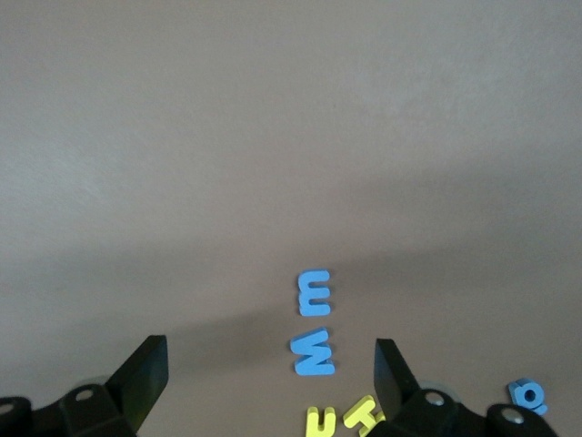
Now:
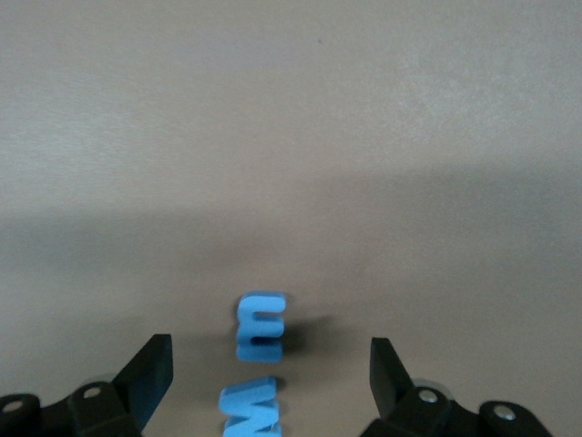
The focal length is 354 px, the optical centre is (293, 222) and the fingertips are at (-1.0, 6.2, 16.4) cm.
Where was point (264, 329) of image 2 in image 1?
[317, 293]
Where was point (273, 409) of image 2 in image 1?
[327, 348]
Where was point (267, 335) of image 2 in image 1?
[319, 297]
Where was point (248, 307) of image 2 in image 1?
[305, 279]
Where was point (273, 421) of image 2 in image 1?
[327, 357]
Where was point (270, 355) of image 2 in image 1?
[323, 310]
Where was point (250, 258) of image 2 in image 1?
[303, 247]
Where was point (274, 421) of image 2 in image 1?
[328, 356]
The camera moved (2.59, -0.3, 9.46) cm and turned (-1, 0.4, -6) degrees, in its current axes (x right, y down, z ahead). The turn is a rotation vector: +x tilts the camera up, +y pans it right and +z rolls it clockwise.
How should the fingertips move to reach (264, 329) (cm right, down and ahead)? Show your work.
Match in image 1: (317, 293)
Lens distortion: small
Without the rotation = (317, 293) rotated by (1, -0.4, 6) degrees = (307, 289)
Parallax in x = 307 - 264 = 43 px
Pixels from centre = 307 - 293 = 14 px
Depth = (focal length × move right - pixels from centre × move ahead) / parallax = (354 × 2.59 - 14 × 9.46) / 43 = (916.86 - 132.44) / 43 = 784.42 / 43 = 18.2 cm
Right of the camera = (x - centre x) × depth / focal length = (264 - 293) × 18.2 / 354 = -1.5 cm
Down from the camera = (y - centre y) × depth / focal length = (329 - 222) × 18.2 / 354 = 5.5 cm
From the fingertips = (right, down, depth) - fingertips = (-1.5, 5.5, 18.2) - (-1.0, 6.2, 16.4) = (-0.5, -0.7, 1.8) cm
Between the fingers? no
